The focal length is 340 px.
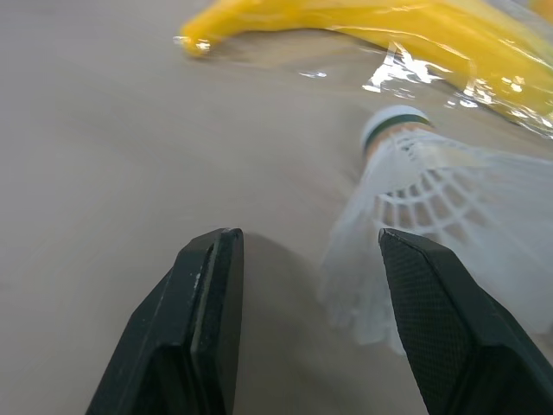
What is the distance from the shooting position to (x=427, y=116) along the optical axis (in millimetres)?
160

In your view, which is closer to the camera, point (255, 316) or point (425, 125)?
point (255, 316)

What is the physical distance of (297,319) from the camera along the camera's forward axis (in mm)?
95

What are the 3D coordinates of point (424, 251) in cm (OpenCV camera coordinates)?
(3.3, 1.0, 7.5)

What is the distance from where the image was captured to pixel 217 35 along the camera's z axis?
15.3cm

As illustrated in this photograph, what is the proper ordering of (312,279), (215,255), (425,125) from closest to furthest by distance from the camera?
(215,255), (312,279), (425,125)

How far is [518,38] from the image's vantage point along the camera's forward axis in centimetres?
15.5

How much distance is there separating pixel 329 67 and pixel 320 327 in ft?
0.42

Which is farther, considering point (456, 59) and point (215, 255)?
point (456, 59)

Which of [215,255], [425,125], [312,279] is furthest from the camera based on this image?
[425,125]

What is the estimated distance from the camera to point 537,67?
15.4 cm

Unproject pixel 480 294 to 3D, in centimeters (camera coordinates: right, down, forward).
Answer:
(4.0, 1.7, 6.5)

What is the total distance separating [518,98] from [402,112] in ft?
0.23

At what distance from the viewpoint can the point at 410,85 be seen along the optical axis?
0.17 metres

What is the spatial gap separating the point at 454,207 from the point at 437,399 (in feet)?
0.23

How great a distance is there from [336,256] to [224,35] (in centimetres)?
11.7

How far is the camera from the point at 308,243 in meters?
0.11

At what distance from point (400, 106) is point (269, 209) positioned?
0.272ft

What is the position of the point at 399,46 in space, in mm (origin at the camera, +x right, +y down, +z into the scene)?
(64, -85, 174)

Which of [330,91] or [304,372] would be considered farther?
[330,91]

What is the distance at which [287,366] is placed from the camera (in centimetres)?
8.7

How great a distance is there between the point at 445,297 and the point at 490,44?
147mm

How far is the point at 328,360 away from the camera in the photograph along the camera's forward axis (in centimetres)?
8.9
